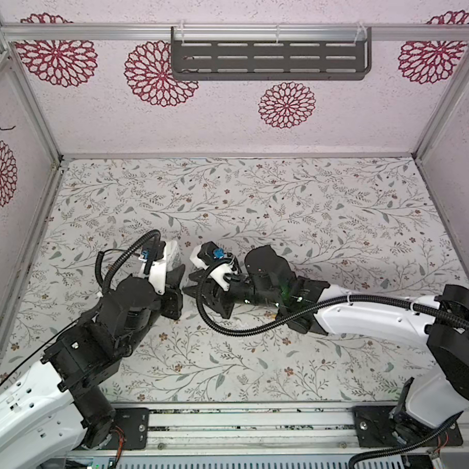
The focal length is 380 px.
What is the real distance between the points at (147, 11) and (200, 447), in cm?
95.7
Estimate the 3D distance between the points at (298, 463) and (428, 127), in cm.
98.6
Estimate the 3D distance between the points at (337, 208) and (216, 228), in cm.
35.2
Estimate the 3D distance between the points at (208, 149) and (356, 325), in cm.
81.6
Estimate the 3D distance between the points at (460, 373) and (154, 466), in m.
0.572
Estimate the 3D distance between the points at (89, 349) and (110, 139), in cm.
81.4
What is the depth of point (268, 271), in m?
0.613
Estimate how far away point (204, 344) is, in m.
0.858
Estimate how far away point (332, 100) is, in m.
1.136
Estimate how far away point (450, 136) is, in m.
1.137
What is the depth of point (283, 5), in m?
0.918
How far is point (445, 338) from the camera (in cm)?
44.5
